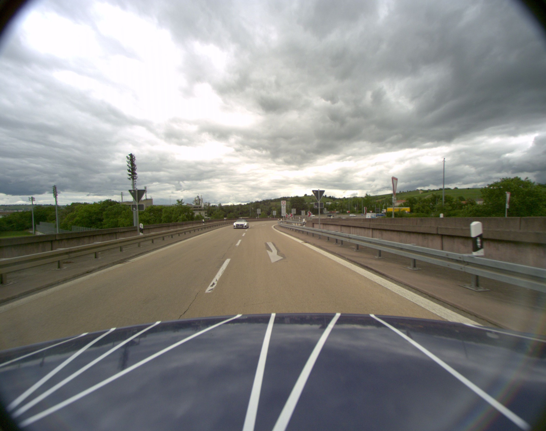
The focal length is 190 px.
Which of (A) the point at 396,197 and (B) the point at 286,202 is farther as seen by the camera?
(B) the point at 286,202

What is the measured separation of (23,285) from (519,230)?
48.3ft

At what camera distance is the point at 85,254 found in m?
6.32

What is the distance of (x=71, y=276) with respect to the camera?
18.4 feet

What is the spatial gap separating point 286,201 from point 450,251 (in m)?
28.3

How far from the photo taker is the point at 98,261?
7.34 metres

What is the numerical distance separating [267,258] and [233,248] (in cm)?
315

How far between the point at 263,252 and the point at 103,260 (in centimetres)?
639

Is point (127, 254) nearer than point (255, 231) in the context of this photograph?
Yes

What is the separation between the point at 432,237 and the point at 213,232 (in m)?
18.4

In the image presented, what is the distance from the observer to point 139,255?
27.8 ft

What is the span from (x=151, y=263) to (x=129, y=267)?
672 millimetres

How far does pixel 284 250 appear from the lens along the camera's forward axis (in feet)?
30.0

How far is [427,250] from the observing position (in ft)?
17.8

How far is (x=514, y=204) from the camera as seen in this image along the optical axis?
47320mm

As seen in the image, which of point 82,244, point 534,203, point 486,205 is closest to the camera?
point 82,244

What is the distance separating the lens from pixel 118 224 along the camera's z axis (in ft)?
171

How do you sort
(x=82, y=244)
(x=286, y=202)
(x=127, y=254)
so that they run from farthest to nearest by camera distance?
(x=286, y=202) > (x=127, y=254) > (x=82, y=244)

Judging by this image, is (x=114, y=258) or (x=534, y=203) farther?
(x=534, y=203)

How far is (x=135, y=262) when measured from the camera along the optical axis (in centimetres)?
750

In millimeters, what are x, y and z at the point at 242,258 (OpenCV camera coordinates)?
(-1255, 1628, 7728)

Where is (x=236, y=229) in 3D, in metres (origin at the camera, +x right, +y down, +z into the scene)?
(-4.93, 1.55, 25.18)

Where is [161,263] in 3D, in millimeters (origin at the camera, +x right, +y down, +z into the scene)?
(-4276, 1737, 7265)
